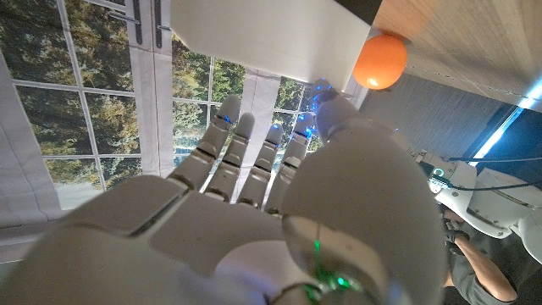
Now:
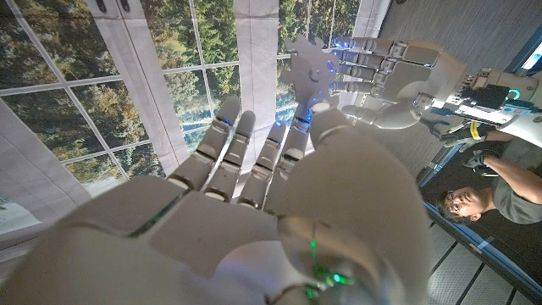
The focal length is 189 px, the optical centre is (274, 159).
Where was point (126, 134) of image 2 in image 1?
[120, 144]
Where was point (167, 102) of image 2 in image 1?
[168, 124]
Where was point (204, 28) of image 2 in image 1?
[218, 74]
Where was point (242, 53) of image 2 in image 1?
[245, 100]
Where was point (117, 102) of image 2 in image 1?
[122, 114]
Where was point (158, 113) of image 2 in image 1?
[157, 132]
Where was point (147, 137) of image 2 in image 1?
[139, 151]
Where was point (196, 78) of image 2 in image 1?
[201, 110]
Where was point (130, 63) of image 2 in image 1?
[147, 86]
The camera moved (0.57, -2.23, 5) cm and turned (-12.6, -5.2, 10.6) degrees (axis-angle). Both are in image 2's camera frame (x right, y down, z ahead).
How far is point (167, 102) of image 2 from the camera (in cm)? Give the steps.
Same point in image 1: (168, 124)
Lens distortion: small
With the camera's turn undone = (168, 124) rotated by (12.6, 5.2, -10.6) degrees = (176, 101)
Disparity in x = 176 - 167 = 9 px, too small to triangulate
Depth ≈ 59.4 cm
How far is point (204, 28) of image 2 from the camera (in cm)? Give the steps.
Same point in image 1: (218, 74)
Lens distortion: small, but non-square pixels can throw off triangulation
Depth ≈ 53.3 cm
